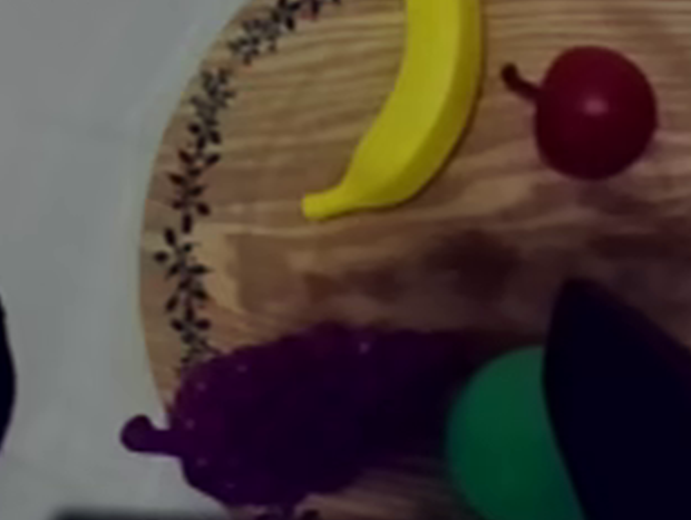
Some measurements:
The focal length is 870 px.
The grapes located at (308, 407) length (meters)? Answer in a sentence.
Taking its longest dimension, the grapes located at (308, 407) measures about 0.122 m.
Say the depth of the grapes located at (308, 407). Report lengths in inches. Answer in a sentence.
The distance from the camera to the grapes located at (308, 407) is 12.4 in.
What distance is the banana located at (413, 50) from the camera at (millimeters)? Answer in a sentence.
Along the camera's viewing axis, the banana located at (413, 50) is 337 mm out.
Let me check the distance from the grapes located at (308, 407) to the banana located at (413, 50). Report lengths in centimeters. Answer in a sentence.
Between the grapes located at (308, 407) and the banana located at (413, 50), the distance is 14.3 cm.
